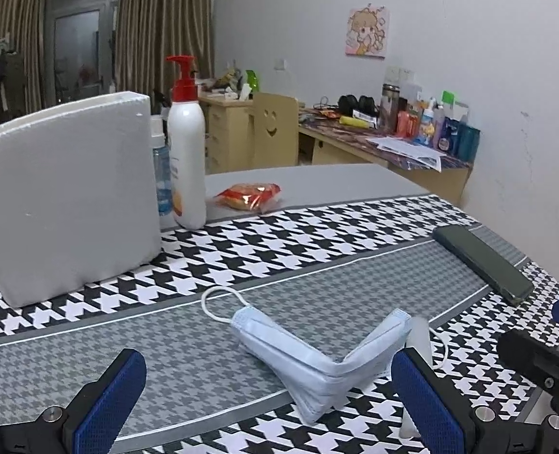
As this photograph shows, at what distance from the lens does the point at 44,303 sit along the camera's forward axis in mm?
208

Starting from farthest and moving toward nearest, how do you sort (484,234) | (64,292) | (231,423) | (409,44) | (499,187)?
(409,44), (499,187), (484,234), (64,292), (231,423)

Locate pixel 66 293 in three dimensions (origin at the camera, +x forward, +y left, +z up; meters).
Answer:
(0.224, 0.201, -0.057)

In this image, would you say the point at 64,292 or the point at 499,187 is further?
the point at 499,187

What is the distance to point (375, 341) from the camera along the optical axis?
0.504 ft

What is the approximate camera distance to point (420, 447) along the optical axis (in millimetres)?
134

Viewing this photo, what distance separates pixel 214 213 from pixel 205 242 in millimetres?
68

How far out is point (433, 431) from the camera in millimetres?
65

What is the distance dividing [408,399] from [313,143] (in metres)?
1.090

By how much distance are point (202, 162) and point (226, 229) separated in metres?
0.084

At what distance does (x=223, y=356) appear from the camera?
0.192 m

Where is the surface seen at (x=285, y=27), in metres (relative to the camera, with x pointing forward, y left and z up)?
(1.892, -0.061, 1.520)

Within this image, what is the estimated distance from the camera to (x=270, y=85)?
2.269m

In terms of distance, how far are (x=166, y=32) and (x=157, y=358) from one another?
381.4 cm

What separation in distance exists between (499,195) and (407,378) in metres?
1.179

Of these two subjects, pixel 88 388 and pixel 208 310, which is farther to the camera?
pixel 208 310

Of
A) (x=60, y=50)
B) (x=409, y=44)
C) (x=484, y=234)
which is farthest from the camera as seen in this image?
(x=60, y=50)

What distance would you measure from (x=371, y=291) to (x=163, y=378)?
0.650 feet

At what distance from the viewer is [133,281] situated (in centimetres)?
25.0

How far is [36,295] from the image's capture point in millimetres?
202

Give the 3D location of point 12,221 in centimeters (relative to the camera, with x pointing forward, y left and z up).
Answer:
(16.6, 21.0, 1.3)

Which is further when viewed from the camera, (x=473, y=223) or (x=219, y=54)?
(x=219, y=54)

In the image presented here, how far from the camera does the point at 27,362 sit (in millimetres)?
151
